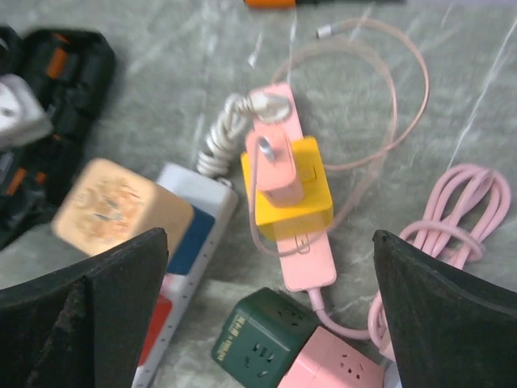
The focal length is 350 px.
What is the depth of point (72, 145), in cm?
39.5
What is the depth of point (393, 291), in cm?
12.0
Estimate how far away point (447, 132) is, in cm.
33.5
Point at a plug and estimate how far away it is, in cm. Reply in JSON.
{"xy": [270, 325], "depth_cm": 25.5}
